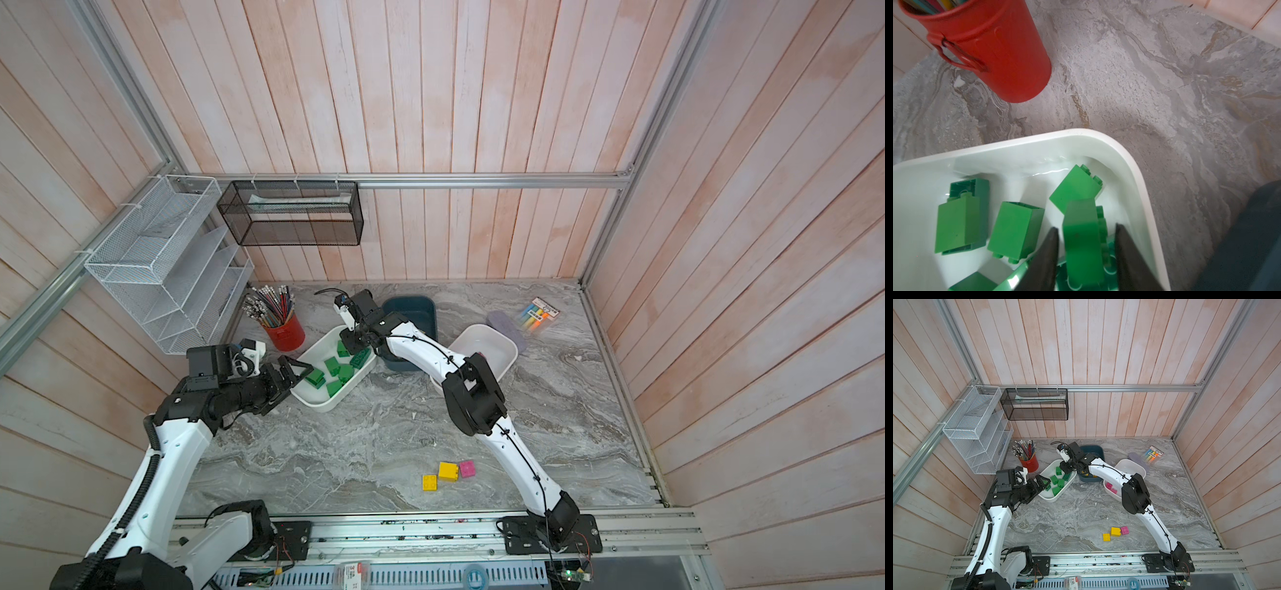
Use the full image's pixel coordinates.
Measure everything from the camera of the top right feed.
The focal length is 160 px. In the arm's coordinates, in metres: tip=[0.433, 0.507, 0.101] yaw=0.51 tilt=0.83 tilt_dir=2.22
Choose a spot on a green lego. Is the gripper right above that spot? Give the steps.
Green lego: pixel (1081, 234)
Where the gripper would land: (1082, 235)
Offset right in the image: about 0.001 m
Offset up in the image: about 0.003 m
Image right, in the arm's axes = (cos(yaw), sin(yaw)) = (cos(0.51), sin(0.51)) = (0.873, 0.488)
Image up, in the arm's axes = (-sin(yaw), cos(yaw)) = (-0.488, 0.873)
Move = offset right * image right + offset up * image up = 0.001 * (0.873, 0.488) + 0.003 * (-0.488, 0.873) = (-0.001, 0.003) m
Goal = tip + move = (0.433, 0.507) + (-0.001, 0.003) = (0.432, 0.510) m
Length of the move = sqrt((-0.001)^2 + 0.003^2) = 0.003 m
Lined up (within 0.02 m)? 0.003 < 0.02, so yes
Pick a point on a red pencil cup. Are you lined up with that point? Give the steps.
Red pencil cup: pixel (993, 50)
Where the gripper would land: (1082, 235)
Offset right in the image: about -0.084 m
Offset up in the image: about 0.144 m
Image right, in the arm's axes = (cos(yaw), sin(yaw)) = (cos(0.51), sin(0.51)) = (0.873, 0.488)
Image up, in the arm's axes = (-sin(yaw), cos(yaw)) = (-0.488, 0.873)
Move = offset right * image right + offset up * image up = -0.084 * (0.873, 0.488) + 0.144 * (-0.488, 0.873) = (-0.144, 0.085) m
Goal = tip + move = (0.433, 0.507) + (-0.144, 0.085) = (0.289, 0.592) m
Length of the move = sqrt((-0.144)^2 + 0.085^2) = 0.167 m
Lined up (within 0.02 m)? 0.167 >= 0.02, so no
